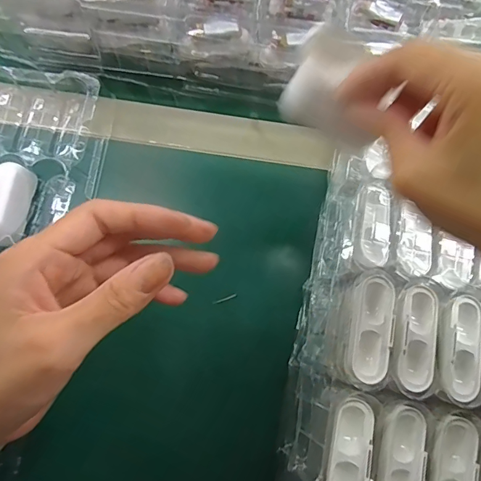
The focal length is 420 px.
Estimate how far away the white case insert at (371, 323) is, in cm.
26.5
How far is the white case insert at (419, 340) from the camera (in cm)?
26.9
